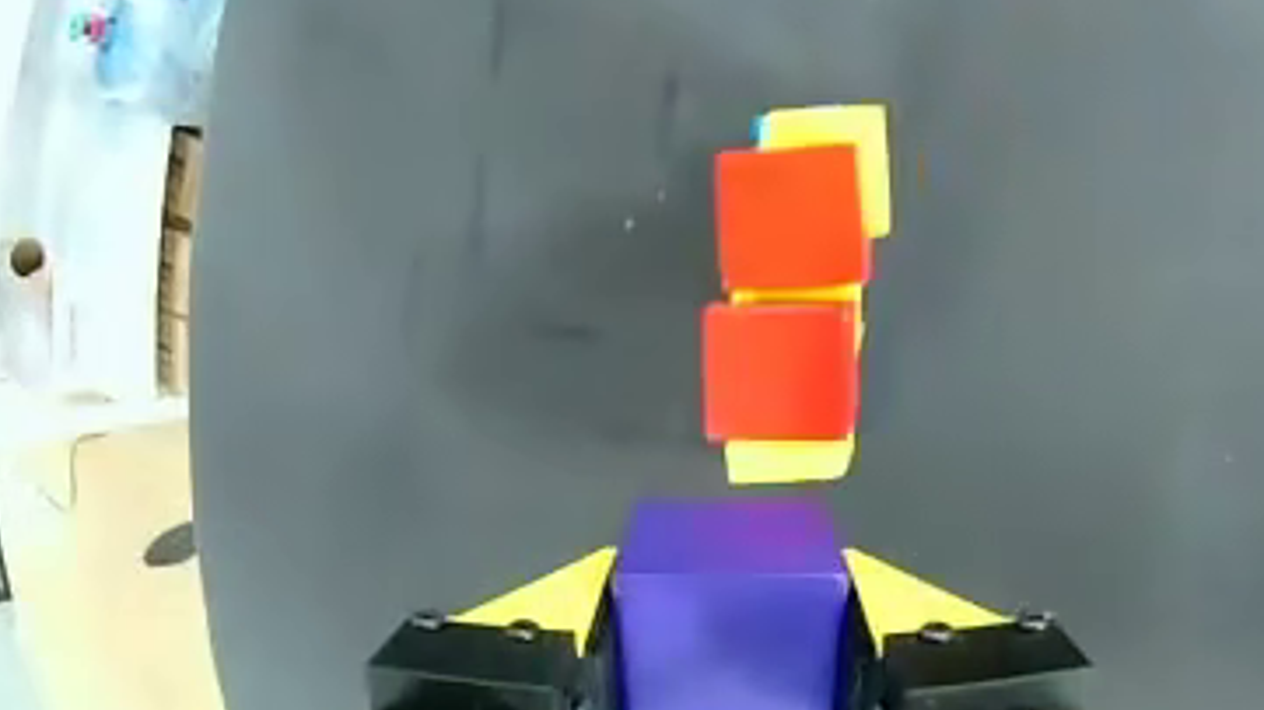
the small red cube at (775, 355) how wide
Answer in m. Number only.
0.032
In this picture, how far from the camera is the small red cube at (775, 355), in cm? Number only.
15.4
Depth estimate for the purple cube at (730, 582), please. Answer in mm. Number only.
87
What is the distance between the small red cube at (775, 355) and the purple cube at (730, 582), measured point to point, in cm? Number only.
7.2
